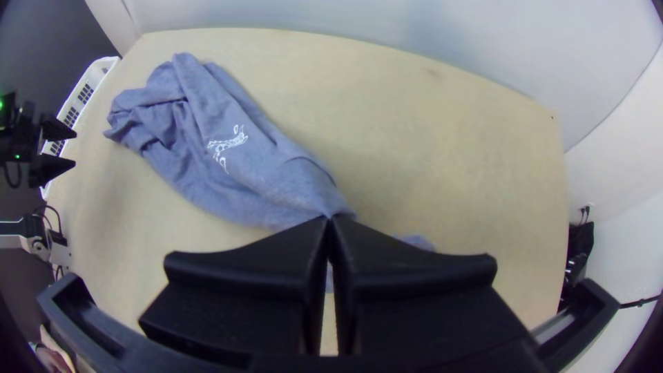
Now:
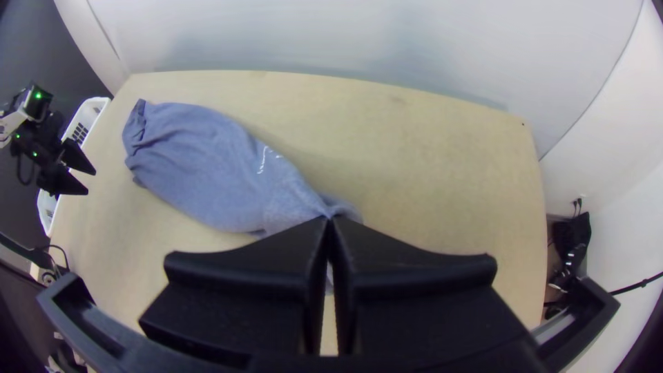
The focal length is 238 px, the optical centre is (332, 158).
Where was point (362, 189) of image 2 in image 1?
[387, 165]
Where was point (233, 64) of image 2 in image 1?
[251, 27]
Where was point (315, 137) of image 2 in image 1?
[339, 104]
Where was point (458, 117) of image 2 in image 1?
[488, 103]
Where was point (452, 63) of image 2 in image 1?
[483, 49]
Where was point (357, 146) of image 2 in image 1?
[384, 118]
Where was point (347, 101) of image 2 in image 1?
[375, 70]
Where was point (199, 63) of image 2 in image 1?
[216, 25]
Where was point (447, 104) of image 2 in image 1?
[478, 88]
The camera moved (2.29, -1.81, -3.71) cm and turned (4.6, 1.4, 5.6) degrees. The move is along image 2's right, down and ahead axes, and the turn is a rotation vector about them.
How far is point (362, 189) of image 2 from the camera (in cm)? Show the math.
Match in image 1: (387, 165)
Lens distortion: small
With the camera's turn undone = (387, 165) rotated by (-4.6, -1.4, -5.6) degrees = (383, 179)
Shift in x = 383 - 362 = 21 px
Pixels from centre = 383 - 332 = 51 px
Depth = (focal length * move right - pixels from centre * move ahead) / shift = (238 * 2.29 - 51 * (-3.71)) / 21 = (545.02 - (-189.21)) / 21 = 734.23 / 21 = 35.0 cm
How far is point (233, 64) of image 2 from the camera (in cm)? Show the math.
Match in image 1: (251, 27)
Lens distortion: too large to triangulate
Estimated depth ~ 65.1 cm
